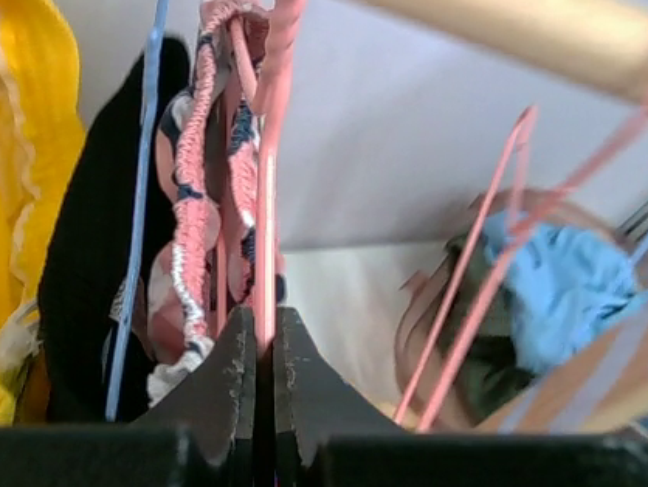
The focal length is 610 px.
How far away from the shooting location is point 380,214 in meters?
0.817

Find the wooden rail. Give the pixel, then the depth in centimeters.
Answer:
(470,0), 18.6 centimeters

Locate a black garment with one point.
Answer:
(90, 259)

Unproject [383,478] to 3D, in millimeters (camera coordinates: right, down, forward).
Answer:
(3, 13, 33)

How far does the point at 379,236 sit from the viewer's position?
0.861 meters

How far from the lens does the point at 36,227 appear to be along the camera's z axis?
36.8 cm

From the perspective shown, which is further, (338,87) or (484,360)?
(484,360)

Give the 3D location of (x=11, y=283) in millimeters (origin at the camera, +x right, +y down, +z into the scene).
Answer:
(-196, 25, 363)

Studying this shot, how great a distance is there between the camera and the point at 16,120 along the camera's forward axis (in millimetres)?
396

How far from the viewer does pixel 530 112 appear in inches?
27.12

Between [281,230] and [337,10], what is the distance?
0.322m

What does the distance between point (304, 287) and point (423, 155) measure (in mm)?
224

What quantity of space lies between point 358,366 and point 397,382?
0.081 metres

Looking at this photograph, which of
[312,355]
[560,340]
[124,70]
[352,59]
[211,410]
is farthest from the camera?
[560,340]

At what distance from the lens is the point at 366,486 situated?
0.106ft

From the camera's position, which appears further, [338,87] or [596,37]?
[338,87]

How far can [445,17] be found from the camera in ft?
0.624

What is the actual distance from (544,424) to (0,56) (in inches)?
16.18

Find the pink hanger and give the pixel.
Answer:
(279, 103)

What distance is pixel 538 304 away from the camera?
68.3cm
